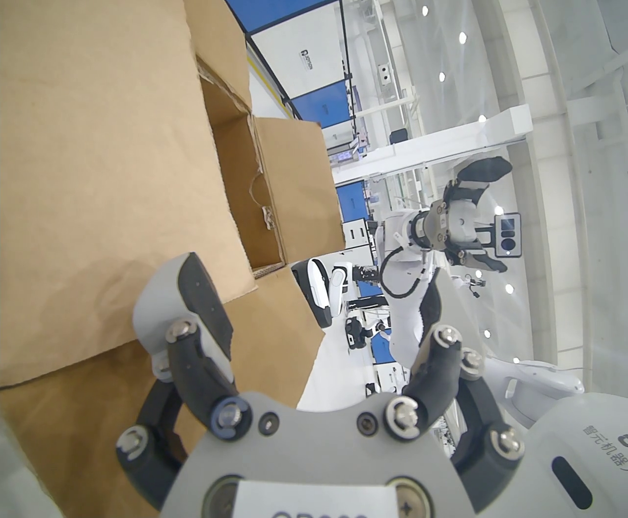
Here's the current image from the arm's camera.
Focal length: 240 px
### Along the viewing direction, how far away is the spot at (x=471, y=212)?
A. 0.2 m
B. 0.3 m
B. 0.3 m

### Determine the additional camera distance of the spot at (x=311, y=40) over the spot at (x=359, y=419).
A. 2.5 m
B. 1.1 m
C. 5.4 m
A. 2.5 m

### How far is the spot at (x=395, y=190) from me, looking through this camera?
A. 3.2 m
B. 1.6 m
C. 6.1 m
C. 6.1 m

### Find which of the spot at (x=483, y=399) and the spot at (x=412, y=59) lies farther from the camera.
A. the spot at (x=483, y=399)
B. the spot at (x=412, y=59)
B. the spot at (x=412, y=59)

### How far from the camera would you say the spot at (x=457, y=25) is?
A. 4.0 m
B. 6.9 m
A. 4.0 m

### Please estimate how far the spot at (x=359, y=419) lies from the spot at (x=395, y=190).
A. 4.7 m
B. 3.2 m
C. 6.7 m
C. 6.7 m

